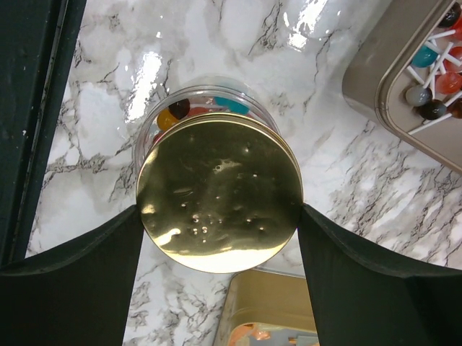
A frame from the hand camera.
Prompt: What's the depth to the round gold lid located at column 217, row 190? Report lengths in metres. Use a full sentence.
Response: The distance between the lens and the round gold lid located at column 217, row 190 is 0.134 metres.

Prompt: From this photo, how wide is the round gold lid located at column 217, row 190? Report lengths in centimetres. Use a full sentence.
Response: To grasp the round gold lid located at column 217, row 190, the gripper must open about 7.8 centimetres.

